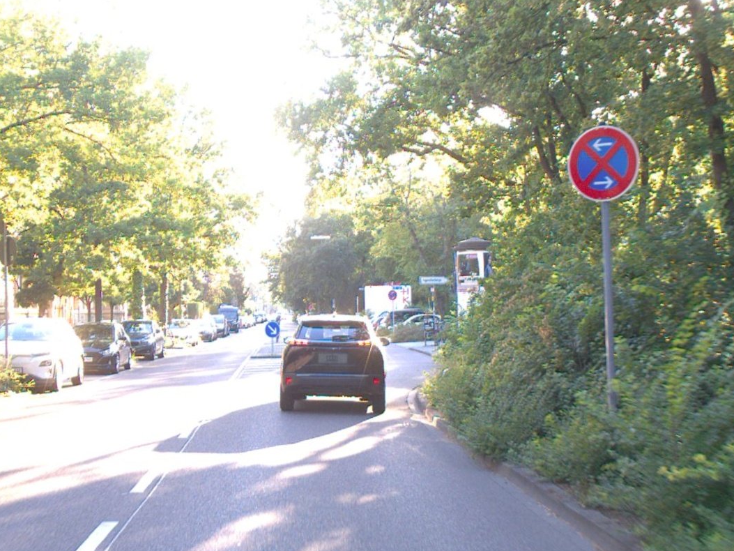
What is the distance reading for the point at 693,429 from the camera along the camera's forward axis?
727cm

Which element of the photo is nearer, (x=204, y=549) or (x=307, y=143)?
(x=204, y=549)

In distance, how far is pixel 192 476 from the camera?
10.8 meters

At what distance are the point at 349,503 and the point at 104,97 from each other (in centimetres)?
1192

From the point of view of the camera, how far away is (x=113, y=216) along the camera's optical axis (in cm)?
3626

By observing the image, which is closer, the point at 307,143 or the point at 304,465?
the point at 304,465

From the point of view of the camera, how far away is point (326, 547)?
293 inches

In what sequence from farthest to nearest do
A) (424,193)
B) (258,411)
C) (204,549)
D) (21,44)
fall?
1. (424,193)
2. (21,44)
3. (258,411)
4. (204,549)

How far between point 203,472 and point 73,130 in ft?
45.9

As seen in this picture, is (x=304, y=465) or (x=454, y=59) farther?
(x=454, y=59)

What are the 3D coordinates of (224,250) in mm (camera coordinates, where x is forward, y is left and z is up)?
(56870, 7207, 1185)

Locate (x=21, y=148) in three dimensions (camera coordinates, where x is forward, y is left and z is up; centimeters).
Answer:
(1913, 593, 209)

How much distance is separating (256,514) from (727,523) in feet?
12.3

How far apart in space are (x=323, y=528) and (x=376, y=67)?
2743cm

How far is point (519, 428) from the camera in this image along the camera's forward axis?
38.4 feet

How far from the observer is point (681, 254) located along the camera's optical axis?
10040mm

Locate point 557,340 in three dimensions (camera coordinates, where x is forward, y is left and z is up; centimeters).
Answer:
(1396, -233, -77)

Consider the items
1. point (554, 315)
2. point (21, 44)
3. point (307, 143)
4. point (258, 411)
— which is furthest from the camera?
point (307, 143)

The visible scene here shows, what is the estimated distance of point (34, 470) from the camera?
37.1ft

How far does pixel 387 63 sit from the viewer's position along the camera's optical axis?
29660mm

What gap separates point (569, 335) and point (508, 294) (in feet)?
9.69

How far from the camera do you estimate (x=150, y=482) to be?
10282mm

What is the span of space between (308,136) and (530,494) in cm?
2097
